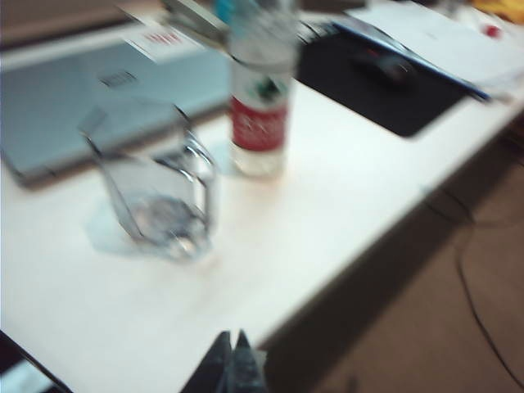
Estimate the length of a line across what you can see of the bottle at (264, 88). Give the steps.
Actual size ~ 5.2 cm
Opposite edges: (232, 88), (289, 88)
Size in pixels = 289 - 232 = 57 px
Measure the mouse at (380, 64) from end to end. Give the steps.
Actual size ~ 10.0 cm
Opposite edges: (358, 54), (414, 80)
Size in pixels = sqrt((414 - 358)**2 + (80 - 54)**2) = 62 px
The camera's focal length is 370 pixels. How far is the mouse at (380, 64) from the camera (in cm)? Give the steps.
Distance from the camera = focal length * actual size / size in pixels = 370 * 10.0 / 62 = 59.7 cm
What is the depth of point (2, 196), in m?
0.361
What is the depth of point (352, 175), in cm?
42.5
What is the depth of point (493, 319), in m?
1.135
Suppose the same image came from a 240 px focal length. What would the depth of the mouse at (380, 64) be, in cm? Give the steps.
Distance from the camera = focal length * actual size / size in pixels = 240 * 10.0 / 62 = 38.7 cm
